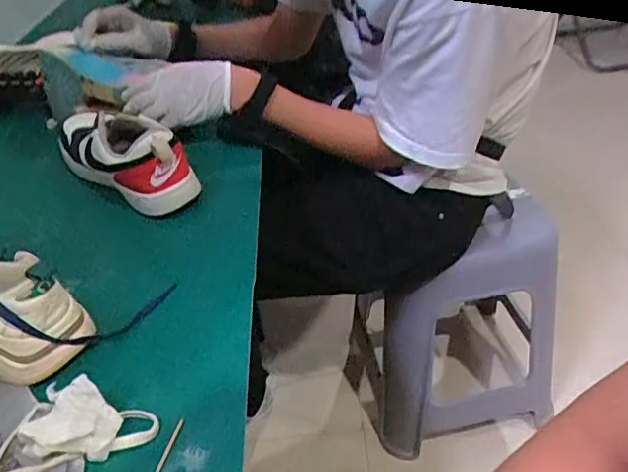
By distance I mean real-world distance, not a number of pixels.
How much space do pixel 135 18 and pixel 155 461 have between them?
735 mm

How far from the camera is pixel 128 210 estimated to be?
2.253ft

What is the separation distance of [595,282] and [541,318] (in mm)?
228

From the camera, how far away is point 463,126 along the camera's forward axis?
2.301 feet

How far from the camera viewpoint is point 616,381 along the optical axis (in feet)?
1.038

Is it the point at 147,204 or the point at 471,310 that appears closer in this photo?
the point at 147,204

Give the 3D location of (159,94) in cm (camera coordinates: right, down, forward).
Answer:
(-20.6, -18.9, 76.6)

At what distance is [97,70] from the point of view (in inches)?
34.00

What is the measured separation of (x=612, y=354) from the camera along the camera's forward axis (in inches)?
50.01

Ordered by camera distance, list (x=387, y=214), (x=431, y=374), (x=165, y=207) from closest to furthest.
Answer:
(x=165, y=207), (x=387, y=214), (x=431, y=374)

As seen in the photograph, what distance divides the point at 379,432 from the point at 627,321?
62.0 centimetres

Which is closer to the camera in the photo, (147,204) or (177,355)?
(177,355)

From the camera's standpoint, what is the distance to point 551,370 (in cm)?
117.8

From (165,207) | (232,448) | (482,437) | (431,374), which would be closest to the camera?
(232,448)

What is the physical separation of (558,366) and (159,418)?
0.991 m

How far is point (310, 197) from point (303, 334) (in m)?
0.687

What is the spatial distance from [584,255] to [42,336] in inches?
42.58

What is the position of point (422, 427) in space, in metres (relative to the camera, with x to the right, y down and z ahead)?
(0.223, 0.395, 1.178)

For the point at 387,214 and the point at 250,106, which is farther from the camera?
the point at 387,214

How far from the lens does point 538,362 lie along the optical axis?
1161 millimetres

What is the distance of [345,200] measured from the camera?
89.0cm

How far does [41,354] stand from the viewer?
1.530ft

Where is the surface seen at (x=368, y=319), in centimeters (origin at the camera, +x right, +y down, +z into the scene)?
(14.1, 21.4, 146.4)
